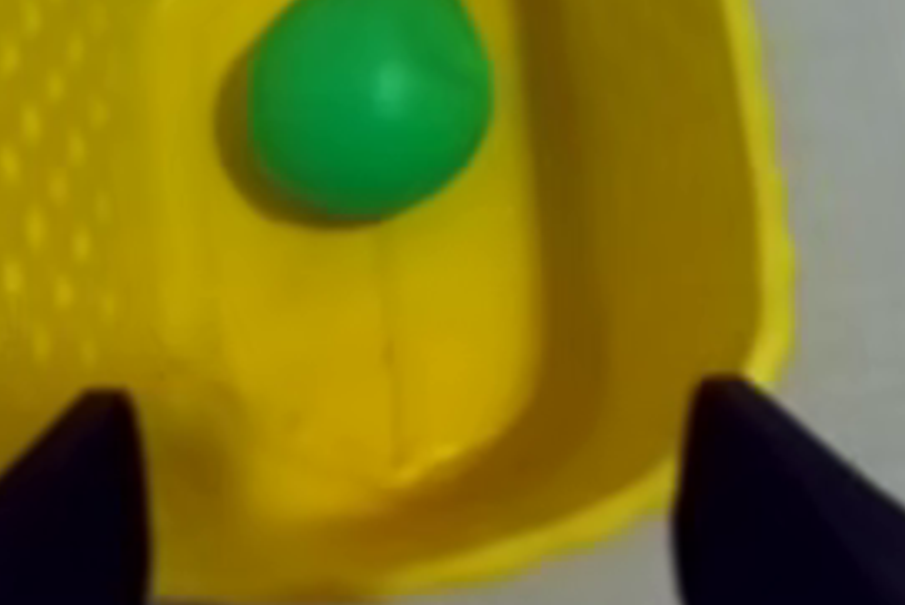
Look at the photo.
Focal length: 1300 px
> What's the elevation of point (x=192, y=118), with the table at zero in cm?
0.0 centimetres
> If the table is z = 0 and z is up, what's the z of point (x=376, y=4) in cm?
7.0 centimetres
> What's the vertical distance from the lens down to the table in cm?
38.1 centimetres
